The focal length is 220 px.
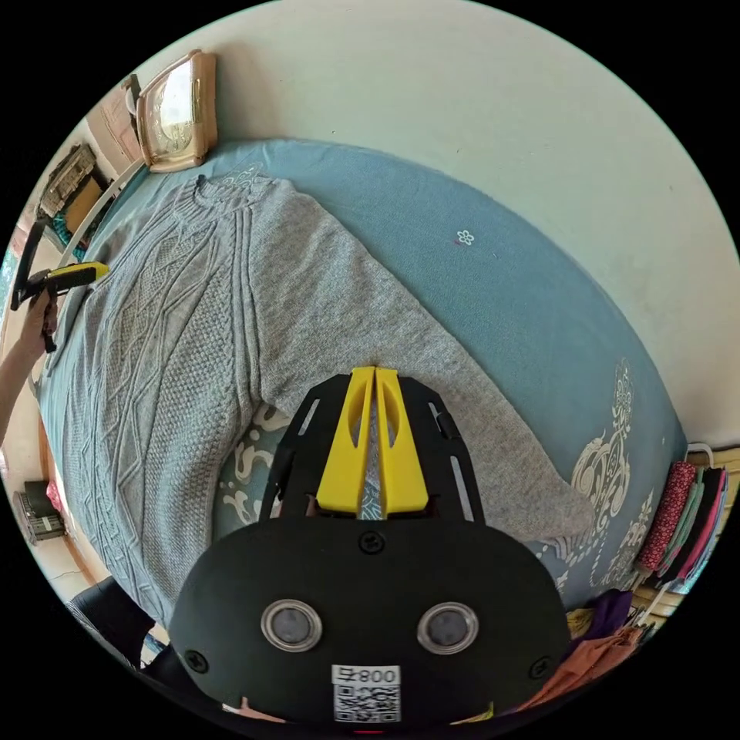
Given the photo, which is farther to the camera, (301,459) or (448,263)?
(448,263)

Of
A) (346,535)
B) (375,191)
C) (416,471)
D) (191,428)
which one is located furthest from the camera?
(375,191)

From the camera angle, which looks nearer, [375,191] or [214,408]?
[214,408]

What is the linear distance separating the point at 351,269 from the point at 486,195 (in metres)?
0.255

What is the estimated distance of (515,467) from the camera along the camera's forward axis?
6.97 inches

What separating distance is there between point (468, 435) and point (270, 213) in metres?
0.311

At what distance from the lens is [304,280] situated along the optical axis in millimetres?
183

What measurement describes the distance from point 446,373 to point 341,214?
8.49 inches

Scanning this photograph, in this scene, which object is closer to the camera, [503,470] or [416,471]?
[416,471]

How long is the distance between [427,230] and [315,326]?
0.171 metres

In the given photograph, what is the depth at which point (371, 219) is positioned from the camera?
0.214 meters

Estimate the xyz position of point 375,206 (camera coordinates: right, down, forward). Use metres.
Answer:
(0.003, -0.207, 0.217)

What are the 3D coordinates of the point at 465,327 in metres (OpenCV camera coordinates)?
(0.091, -0.047, 0.198)

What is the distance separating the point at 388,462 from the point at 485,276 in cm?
22.8

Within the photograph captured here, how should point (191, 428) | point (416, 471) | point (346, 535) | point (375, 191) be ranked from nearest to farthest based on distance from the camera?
point (346, 535) → point (416, 471) → point (191, 428) → point (375, 191)

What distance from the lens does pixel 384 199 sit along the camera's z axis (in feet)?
0.722

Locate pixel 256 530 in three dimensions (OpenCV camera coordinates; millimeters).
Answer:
(-31, 41, 44)

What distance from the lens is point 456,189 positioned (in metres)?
0.227

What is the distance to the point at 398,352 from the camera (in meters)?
0.184

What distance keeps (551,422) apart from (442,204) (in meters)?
0.295

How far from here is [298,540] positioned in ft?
0.144

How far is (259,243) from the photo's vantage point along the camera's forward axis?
0.180m

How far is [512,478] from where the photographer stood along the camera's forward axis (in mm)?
175
